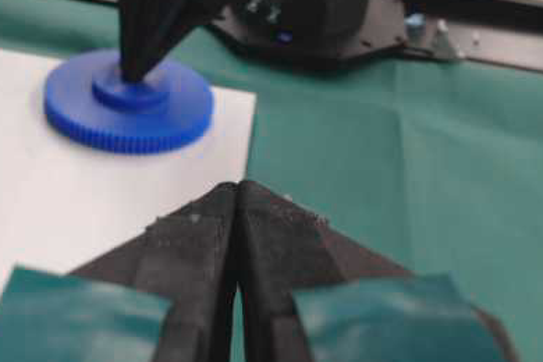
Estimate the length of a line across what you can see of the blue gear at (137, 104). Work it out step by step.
Real size ≈ 11.6 cm
Endpoints: (44, 89), (210, 117)
Apparent size = √((210 − 44)² + (117 − 89)²) = 168 px
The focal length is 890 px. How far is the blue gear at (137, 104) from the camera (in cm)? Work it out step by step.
Depth = focal length × real size ÷ apparent size = 890 × 11.6 ÷ 168 = 61.5 cm
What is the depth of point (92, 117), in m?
0.589
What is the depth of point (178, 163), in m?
0.589
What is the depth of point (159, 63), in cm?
60.6
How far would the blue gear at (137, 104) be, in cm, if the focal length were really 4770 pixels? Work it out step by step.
Depth = focal length × real size ÷ apparent size = 4770 × 11.6 ÷ 168 = 329.4 cm
